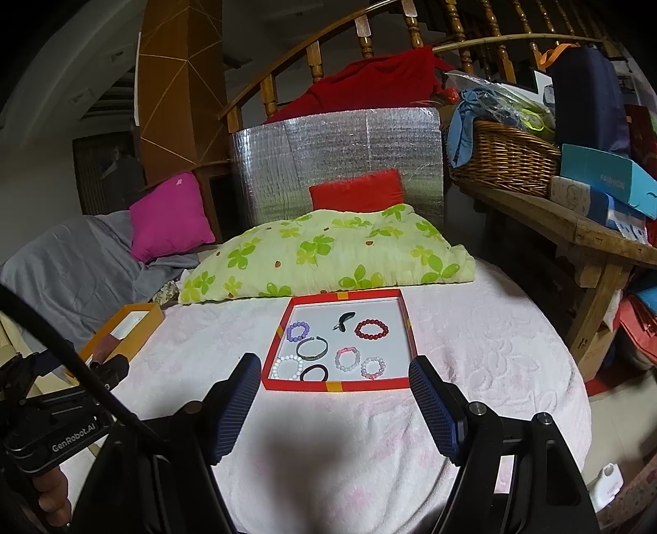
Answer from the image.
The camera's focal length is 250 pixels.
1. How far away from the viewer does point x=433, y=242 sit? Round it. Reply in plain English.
68cm.
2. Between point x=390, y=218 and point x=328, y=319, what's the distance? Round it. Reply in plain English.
They're about 47cm apart.
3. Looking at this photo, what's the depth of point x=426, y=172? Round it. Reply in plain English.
Point x=426, y=172 sits about 98cm away.
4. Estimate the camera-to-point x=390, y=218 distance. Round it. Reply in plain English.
Around 84cm.
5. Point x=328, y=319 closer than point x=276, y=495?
Nope.
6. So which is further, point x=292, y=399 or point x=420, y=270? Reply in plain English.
Point x=420, y=270 is the more distant one.
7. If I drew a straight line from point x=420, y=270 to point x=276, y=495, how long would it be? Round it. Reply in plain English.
Best guess: 58cm.
